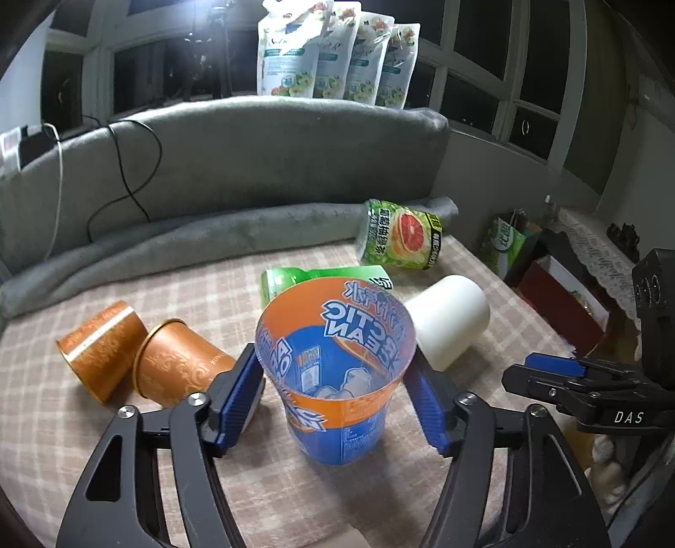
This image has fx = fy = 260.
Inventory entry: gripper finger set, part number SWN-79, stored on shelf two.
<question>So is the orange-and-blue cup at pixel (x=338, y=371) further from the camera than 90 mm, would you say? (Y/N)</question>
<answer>Y</answer>
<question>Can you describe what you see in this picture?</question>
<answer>A gripper is around a colourful cup on a checked cloth, with other cups and drink packaging lying nearby, a grey padded backrest behind them and dark windows beyond.</answer>
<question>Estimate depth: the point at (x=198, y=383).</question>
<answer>approximately 141 mm</answer>
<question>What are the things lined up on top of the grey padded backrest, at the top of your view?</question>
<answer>They are white pouches with printed labels, standing in a row.</answer>
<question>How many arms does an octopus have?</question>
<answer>Eight arms</answer>
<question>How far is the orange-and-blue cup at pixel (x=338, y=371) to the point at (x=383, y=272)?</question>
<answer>approximately 126 mm</answer>
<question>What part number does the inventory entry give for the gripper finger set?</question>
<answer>The part number is SWN-79.</answer>
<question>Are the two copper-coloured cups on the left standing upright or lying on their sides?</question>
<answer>They are lying on their sides.</answer>
